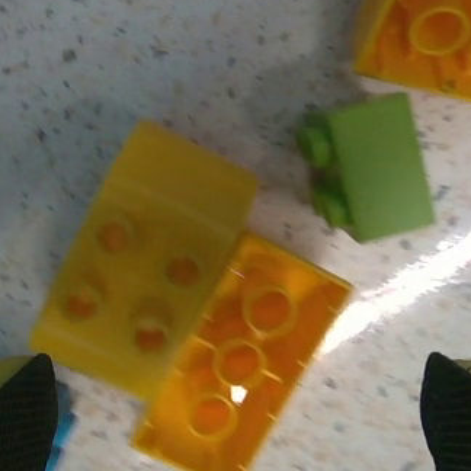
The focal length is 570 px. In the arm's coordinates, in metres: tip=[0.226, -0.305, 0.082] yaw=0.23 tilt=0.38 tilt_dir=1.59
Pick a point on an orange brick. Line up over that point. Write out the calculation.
Orange brick: pixel (242, 355)
Where the gripper would land: (224, 294)
Offset right in the picture ~ 0.004 m
Offset up in the picture ~ -0.016 m
Picture right, in the arm's axes = (cos(yaw), sin(yaw)) = (cos(0.23), sin(0.23)) = (0.974, 0.228)
Picture up, in the arm's axes = (-sin(yaw), cos(yaw)) = (-0.228, 0.974)
Move = offset right * picture right + offset up * picture up = 0.004 * (0.974, 0.228) + (-0.016) * (-0.228, 0.974) = (0.008, -0.015) m
Target = tip + move = (0.226, -0.305) + (0.008, -0.015) = (0.234, -0.320) m
Length of the move = sqrt(0.008**2 + (-0.015)**2) = 0.017 m
Lined up to begin with (within 0.02 m)? 0.017 < 0.02, so yes
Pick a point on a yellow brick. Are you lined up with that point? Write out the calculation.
Yellow brick: pixel (146, 253)
Where the gripper would land: (224, 294)
Offset right in the picture ~ -0.018 m
Offset up in the picture ~ 0.015 m
Picture right, in the arm's axes = (cos(yaw), sin(yaw)) = (cos(0.23), sin(0.23)) = (0.974, 0.228)
Picture up, in the arm's axes = (-sin(yaw), cos(yaw)) = (-0.228, 0.974)
Move = offset right * picture right + offset up * picture up = -0.018 * (0.974, 0.228) + 0.015 * (-0.228, 0.974) = (-0.021, 0.011) m
Target = tip + move = (0.226, -0.305) + (-0.021, 0.011) = (0.205, -0.294) m
Length of the move = sqrt((-0.021)**2 + 0.011**2) = 0.024 m
Lined up (within 0.02 m)? 0.024 >= 0.02, so no
